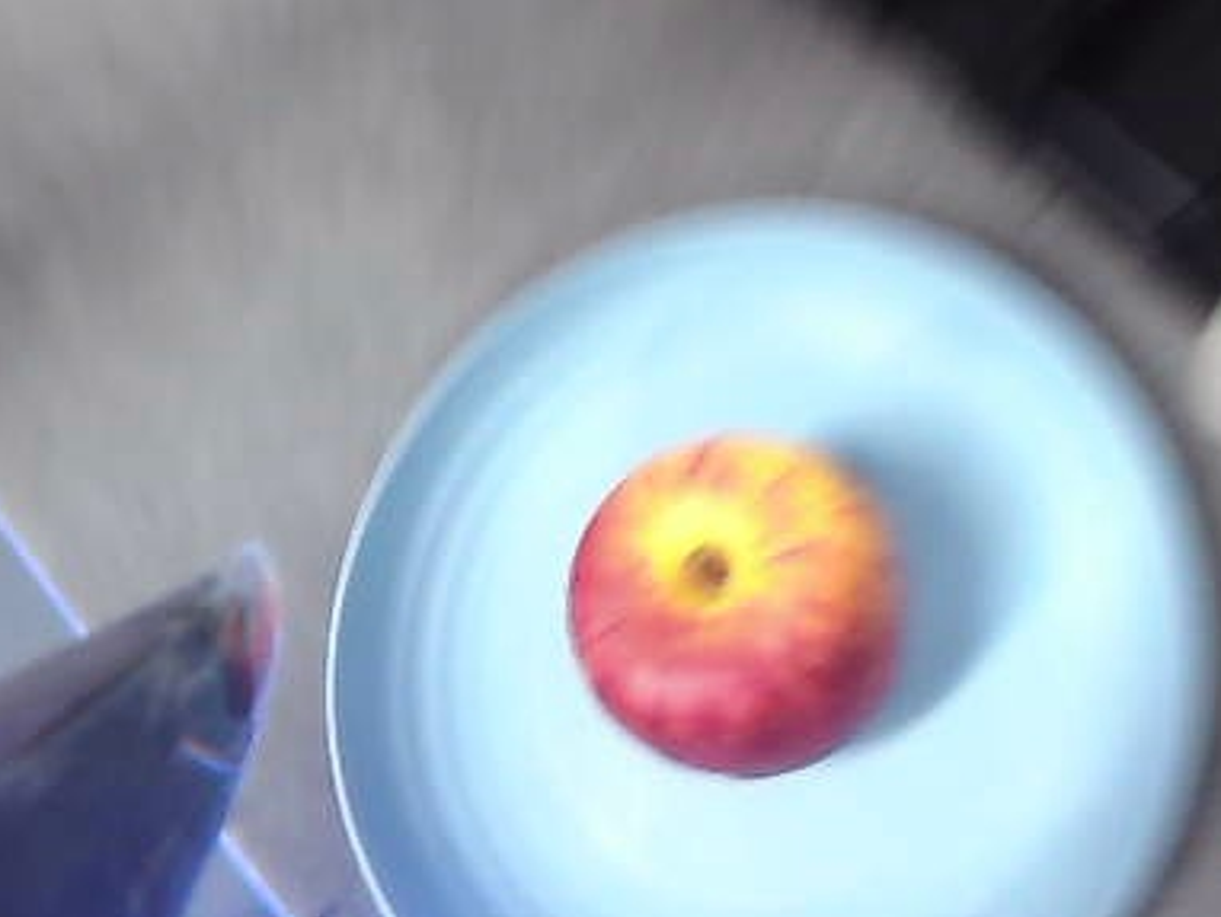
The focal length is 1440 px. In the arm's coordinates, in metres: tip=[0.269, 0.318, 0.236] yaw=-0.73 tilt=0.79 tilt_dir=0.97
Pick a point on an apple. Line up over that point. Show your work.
Apple: at (736, 589)
Going straight down, the gripper lands at: (889, 806)
Offset right in the image ≈ -0.026 m
Offset up in the image ≈ 0.035 m
Image right, in the arm's axes = (cos(yaw), sin(yaw)) = (cos(-0.73), sin(-0.73)) = (0.745, -0.667)
Image up, in the arm's axes = (-sin(yaw), cos(yaw)) = (0.667, 0.745)
Move = offset right × image right + offset up × image up = -0.026 × (0.745, -0.667) + 0.035 × (0.667, 0.745) = (0.004, 0.043) m
Target = tip + move = (0.269, 0.318) + (0.004, 0.043) = (0.273, 0.361) m
Length of the move = √(0.004² + 0.043²) = 0.043 m
Lined up to begin with (within 0.02 m)? 0.043 ≥ 0.02, so no
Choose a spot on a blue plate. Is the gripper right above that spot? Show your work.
Blue plate: at (580, 886)
Going straight down, the gripper lands at: (889, 806)
Offset right in the image ≈ -0.071 m
Offset up in the image ≈ -0.017 m
Image right, in the arm's axes = (cos(yaw), sin(yaw)) = (cos(-0.73), sin(-0.73)) = (0.745, -0.667)
Image up, in the arm's axes = (-sin(yaw), cos(yaw)) = (0.667, 0.745)
Move = offset right × image right + offset up × image up = -0.071 × (0.745, -0.667) + (-0.017) × (0.667, 0.745) = (-0.064, 0.035) m
Target = tip + move = (0.269, 0.318) + (-0.064, 0.035) = (0.205, 0.353) m
Length of the move = √((-0.064)² + 0.035²) = 0.073 m
Lined up (within 0.02 m)? 0.073 ≥ 0.02, so no
